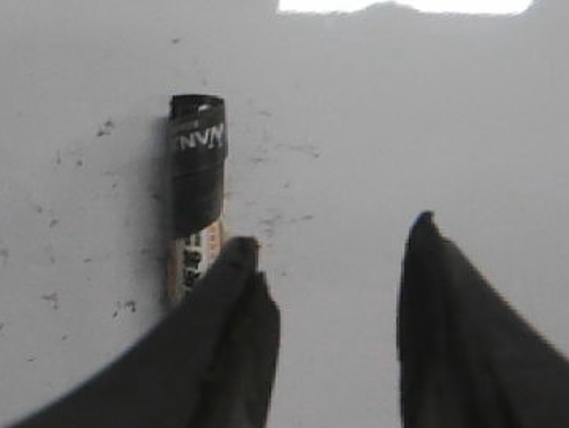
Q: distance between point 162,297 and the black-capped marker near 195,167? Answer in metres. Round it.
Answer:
0.07
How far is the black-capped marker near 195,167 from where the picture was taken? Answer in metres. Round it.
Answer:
0.28
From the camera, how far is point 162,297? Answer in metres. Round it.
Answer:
0.32
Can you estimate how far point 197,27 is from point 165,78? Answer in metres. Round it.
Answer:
0.02
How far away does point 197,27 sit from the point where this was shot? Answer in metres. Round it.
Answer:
0.30
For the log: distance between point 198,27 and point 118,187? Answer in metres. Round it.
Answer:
0.07
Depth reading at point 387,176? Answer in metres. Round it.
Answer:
0.32
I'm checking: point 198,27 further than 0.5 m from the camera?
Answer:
nope
